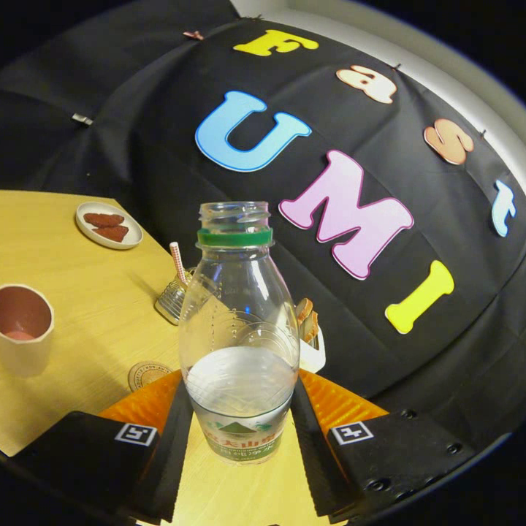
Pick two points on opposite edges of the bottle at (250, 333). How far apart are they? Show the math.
Physical size: about 5.1 cm
Edge pixels: (179, 333), (297, 333)
Apparent size = 297 - 179 = 118 px
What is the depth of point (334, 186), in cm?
62.0
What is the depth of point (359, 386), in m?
0.741
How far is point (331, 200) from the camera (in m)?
0.629
